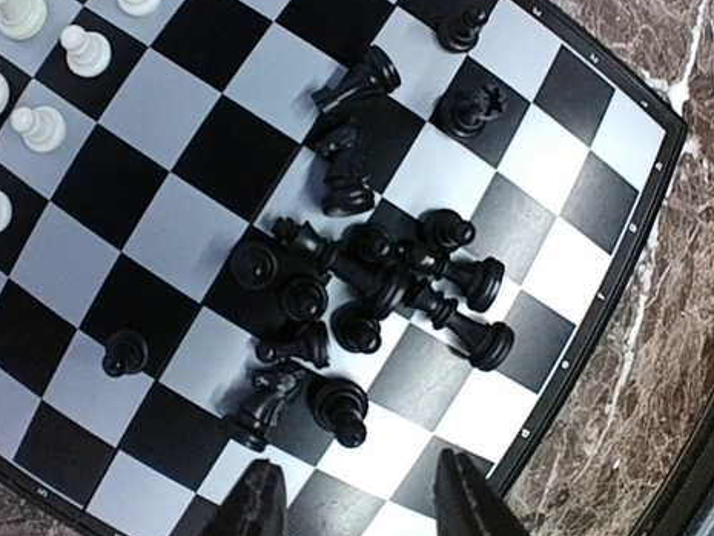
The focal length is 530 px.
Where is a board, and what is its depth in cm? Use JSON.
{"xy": [183, 155], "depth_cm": 16.9}
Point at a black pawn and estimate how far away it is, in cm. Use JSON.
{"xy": [340, 404], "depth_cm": 16.6}
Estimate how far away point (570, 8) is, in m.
0.218
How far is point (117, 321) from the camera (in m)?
0.163
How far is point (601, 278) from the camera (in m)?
0.195
